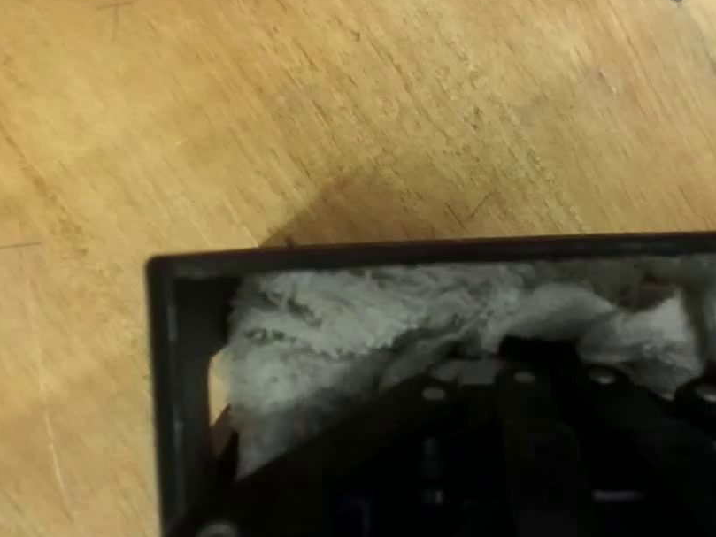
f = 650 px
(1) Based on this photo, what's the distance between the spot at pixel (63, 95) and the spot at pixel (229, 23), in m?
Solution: I'd say 0.063 meters.
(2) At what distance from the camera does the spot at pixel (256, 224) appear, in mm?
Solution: Approximately 238 millimeters.
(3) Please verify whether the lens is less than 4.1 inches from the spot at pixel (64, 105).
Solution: no
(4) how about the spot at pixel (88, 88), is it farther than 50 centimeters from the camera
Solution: no
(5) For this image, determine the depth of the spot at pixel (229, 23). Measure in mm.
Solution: Its depth is about 233 millimeters.
